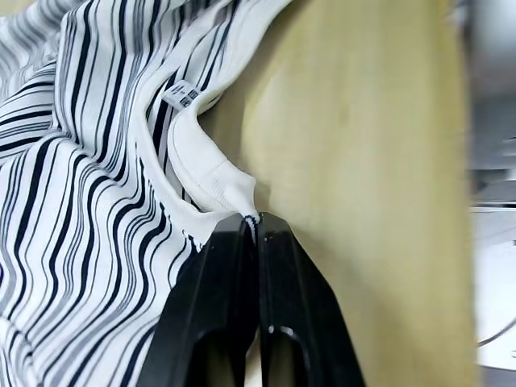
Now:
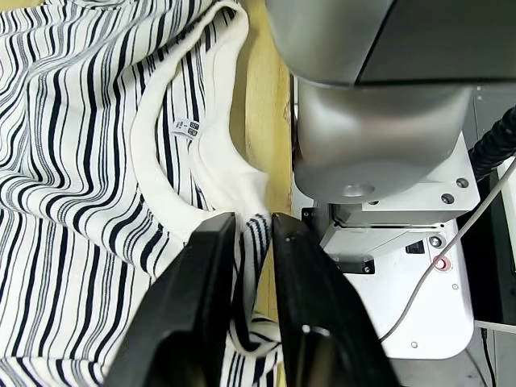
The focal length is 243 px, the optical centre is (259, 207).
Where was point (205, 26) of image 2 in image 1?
out of view
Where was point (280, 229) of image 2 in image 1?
on the gripper
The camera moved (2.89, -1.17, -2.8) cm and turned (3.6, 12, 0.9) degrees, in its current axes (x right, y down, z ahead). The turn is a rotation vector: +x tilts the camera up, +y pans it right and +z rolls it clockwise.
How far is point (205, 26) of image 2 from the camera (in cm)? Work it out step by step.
Match in image 1: out of view, so can't triangulate
Estimated depth: about 17.0 cm
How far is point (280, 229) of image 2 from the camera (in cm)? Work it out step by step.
Match in image 1: it moves with the camera, so can't triangulate
Estimated depth: about 7.9 cm
